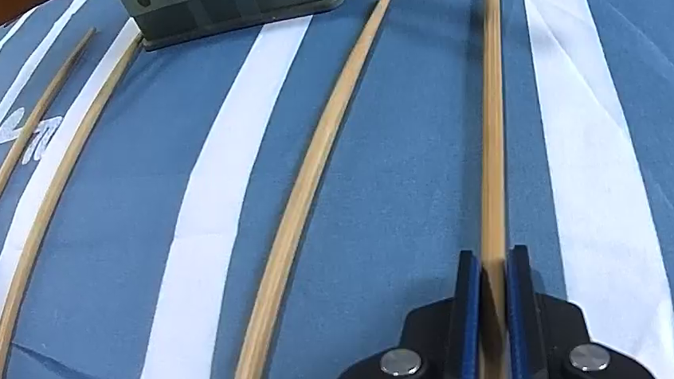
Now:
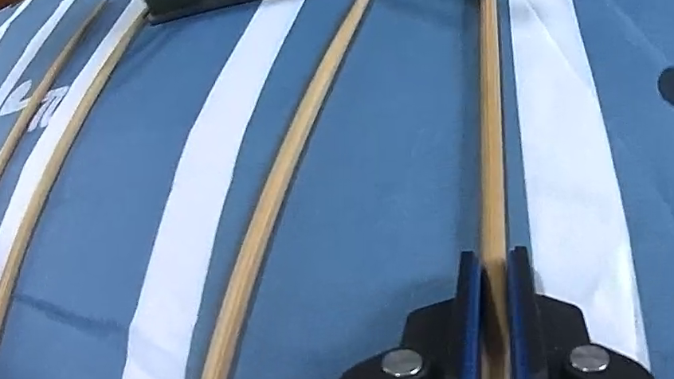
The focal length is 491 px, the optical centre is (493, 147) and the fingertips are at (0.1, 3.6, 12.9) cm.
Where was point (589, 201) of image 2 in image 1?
[627, 256]
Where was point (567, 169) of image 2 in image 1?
[603, 222]
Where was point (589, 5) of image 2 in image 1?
[613, 32]
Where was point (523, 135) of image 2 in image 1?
[555, 183]
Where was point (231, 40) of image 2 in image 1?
[232, 68]
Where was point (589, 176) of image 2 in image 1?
[627, 228]
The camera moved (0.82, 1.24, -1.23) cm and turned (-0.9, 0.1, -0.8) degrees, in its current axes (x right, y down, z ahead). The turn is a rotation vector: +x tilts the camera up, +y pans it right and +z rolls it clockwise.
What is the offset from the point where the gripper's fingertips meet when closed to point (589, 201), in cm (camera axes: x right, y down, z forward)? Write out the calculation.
Same point in image 1: (627, 256)
Lens distortion: small
With the camera's turn undone = (627, 256) rotated by (0.9, -0.1, 0.8) degrees = (624, 250)
Shift in y = 250 - 201 = 49 px
Pixels from centre = 250 - 147 = 103 px
Depth = (focal length * move down - pixels from centre * move ahead) / shift = (491 * 1.24 - 103 * (-1.23)) / 49 = (608.84 - (-126.69)) / 49 = 735.53 / 49 = 15.0 cm
Right of the camera = (x - centre x) * depth / focal length = (589 - 493) * 15.0 / 491 = 2.9 cm
Down from the camera = (y - centre y) * depth / focal length = (201 - 147) * 15.0 / 491 = 1.6 cm
Offset = (right, down, depth) - fingertips = (2.9, 1.6, 15.0) - (0.1, 3.6, 12.9) = (2.8, -2.0, 2.1) cm
Between the fingers? no
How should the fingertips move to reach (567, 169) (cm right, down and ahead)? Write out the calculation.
Same point in image 1: (603, 222)
Lens distortion: small
With the camera's turn undone = (603, 222) rotated by (0.9, -0.1, 0.8) degrees = (601, 216)
Shift in y = 216 - 169 = 47 px
Pixels from centre = 216 - 147 = 69 px
Depth = (focal length * move down - pixels from centre * move ahead) / shift = (491 * 1.24 - 69 * (-1.23)) / 47 = (608.84 - (-84.87)) / 47 = 693.71 / 47 = 14.8 cm
Right of the camera = (x - centre x) * depth / focal length = (567 - 493) * 14.8 / 491 = 2.2 cm
Down from the camera = (y - centre y) * depth / focal length = (169 - 147) * 14.8 / 491 = 0.7 cm
Offset = (right, down, depth) - fingertips = (2.2, 0.7, 14.8) - (0.1, 3.6, 12.9) = (2.1, -2.9, 1.9) cm
Between the fingers? no
